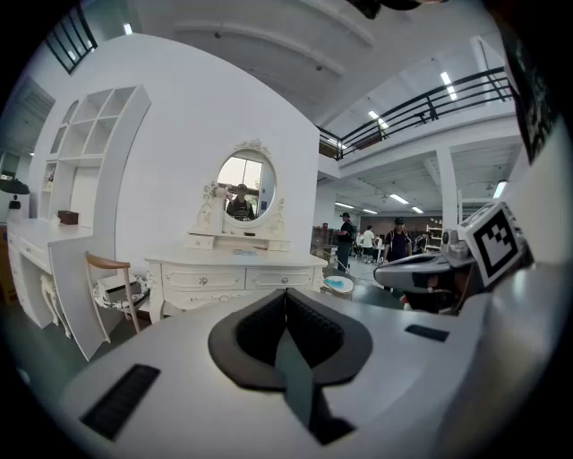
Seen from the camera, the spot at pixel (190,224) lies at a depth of 0.83 m.
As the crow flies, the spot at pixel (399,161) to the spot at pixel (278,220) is 2.87 m.
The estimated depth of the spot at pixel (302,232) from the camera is 1.21 m.
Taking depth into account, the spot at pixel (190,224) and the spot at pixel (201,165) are 0.43 m apart.
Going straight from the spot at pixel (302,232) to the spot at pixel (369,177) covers 3.67 m.
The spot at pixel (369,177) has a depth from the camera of 3.55 m.
